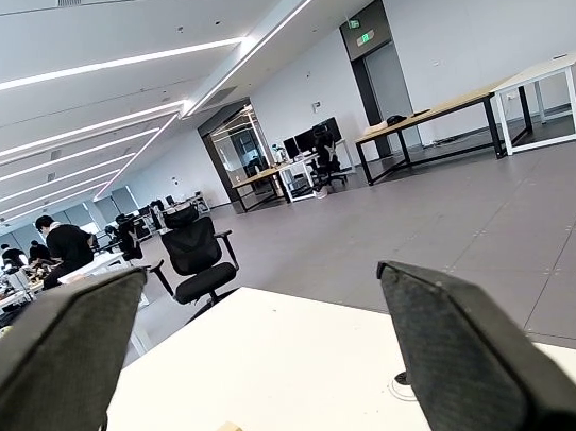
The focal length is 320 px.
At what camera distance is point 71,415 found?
0.196 ft

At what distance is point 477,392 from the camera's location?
6.0 centimetres

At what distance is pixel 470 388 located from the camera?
0.205ft

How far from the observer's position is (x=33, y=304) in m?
0.06

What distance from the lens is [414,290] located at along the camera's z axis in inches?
3.20

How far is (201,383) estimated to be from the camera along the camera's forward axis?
61.3 cm

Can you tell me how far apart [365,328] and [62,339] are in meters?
0.57

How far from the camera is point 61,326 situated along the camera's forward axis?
5.9cm

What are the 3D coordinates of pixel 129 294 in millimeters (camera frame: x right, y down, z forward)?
(-44, 22, 85)

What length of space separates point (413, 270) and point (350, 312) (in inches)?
22.72

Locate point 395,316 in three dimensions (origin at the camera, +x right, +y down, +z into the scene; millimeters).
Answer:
(31, 29, 93)

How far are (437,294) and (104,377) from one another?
3.08 inches

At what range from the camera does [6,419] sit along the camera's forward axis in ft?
0.15

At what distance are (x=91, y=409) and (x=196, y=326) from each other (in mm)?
875

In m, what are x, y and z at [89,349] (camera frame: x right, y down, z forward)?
(-0.043, 0.029, 0.066)

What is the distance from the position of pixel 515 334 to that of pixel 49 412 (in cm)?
8.8

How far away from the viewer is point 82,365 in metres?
0.06
